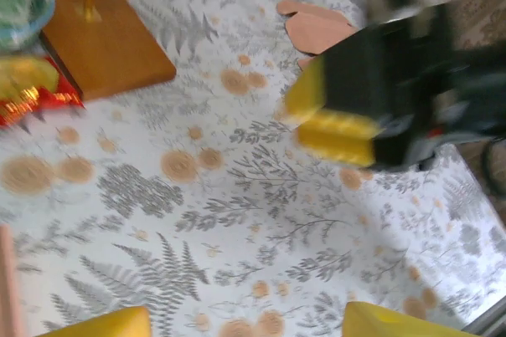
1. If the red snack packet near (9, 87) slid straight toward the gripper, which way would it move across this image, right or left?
right
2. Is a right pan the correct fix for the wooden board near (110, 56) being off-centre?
no
